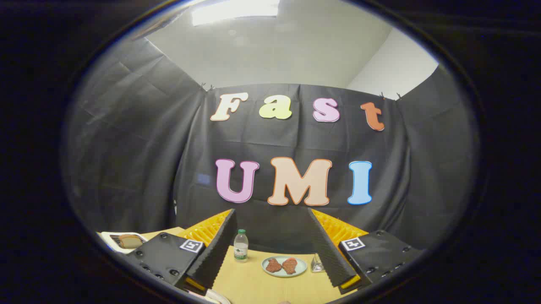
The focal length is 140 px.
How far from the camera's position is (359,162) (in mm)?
766

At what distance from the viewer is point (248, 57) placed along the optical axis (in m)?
1.643

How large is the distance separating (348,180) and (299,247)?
0.545 meters

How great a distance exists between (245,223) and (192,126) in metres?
0.879

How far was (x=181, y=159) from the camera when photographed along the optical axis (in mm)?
836

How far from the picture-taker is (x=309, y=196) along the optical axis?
720mm

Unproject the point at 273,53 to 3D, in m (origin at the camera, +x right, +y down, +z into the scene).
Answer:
(-0.015, -1.895, 1.596)

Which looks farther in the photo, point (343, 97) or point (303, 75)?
point (303, 75)

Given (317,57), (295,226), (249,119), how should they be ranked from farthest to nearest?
(317,57) > (249,119) > (295,226)

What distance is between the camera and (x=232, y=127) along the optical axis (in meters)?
0.922

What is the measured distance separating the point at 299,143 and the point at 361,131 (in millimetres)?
480

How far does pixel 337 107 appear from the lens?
35.94 inches

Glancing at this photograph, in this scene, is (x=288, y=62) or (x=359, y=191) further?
(x=288, y=62)

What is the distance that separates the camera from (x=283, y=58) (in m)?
1.680

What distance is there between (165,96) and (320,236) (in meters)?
1.170

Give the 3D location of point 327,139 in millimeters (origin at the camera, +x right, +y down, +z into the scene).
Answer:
(337, -131, 834)

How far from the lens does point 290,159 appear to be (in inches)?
31.46

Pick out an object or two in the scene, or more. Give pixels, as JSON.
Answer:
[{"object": "tan wooden table", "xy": [253, 283]}]
